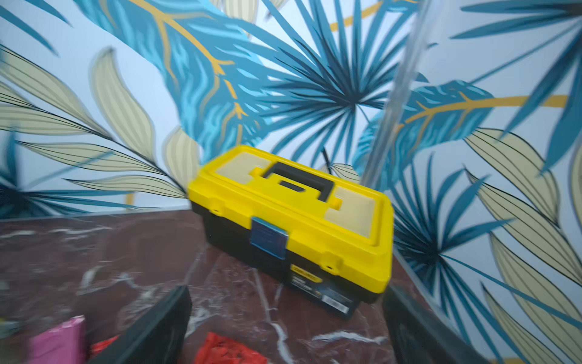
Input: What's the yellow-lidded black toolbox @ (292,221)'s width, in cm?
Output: My estimate is 21.5 centimetres.
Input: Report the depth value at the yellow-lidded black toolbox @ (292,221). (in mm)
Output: Depth: 306 millimetres.
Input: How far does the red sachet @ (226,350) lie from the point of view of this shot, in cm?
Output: Around 30.0 centimetres.
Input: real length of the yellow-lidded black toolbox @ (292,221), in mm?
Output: Probably 344 millimetres.
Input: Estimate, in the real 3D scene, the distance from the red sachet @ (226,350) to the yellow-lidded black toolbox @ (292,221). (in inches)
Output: Roughly 7.9 inches in a straight line.
